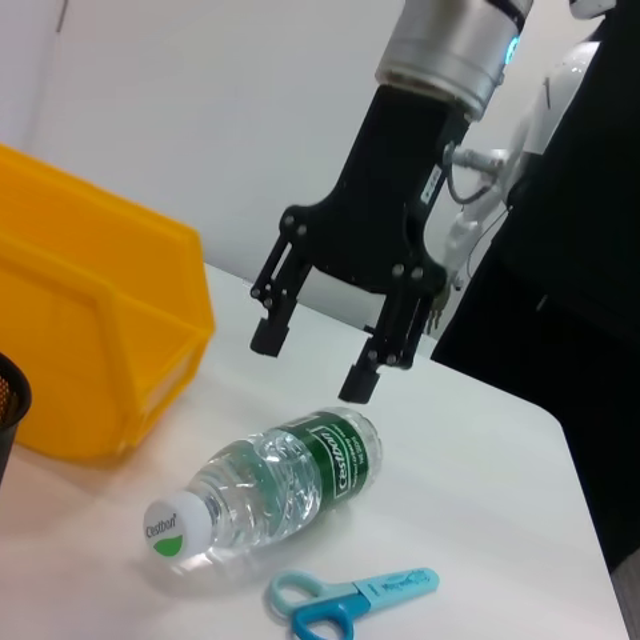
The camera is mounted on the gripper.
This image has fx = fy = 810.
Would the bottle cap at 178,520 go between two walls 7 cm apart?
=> Yes
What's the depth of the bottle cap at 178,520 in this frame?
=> About 39.0 cm
